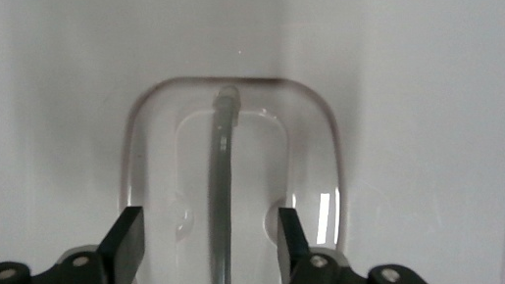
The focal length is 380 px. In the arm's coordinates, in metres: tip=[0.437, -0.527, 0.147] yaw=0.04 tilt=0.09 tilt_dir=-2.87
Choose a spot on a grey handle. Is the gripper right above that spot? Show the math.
Grey handle: pixel (223, 180)
Going straight down, the gripper lands at: (210, 234)
Gap right in the picture ~ 0.006 m
Gap up in the picture ~ 0.025 m
Picture right, in the arm's axes = (cos(yaw), sin(yaw)) = (cos(0.04), sin(0.04)) = (0.999, 0.040)
Picture up, in the arm's axes = (-sin(yaw), cos(yaw)) = (-0.040, 0.999)
Move = gap right * picture right + gap up * picture up = 0.006 * (0.999, 0.040) + 0.025 * (-0.040, 0.999) = (0.005, 0.025) m
Goal = tip + move = (0.437, -0.527) + (0.005, 0.025) = (0.442, -0.502) m
Distance to move = sqrt(0.005**2 + 0.025**2) = 0.025 m
Lined up (within 0.02 m)? 0.025 >= 0.02, so no
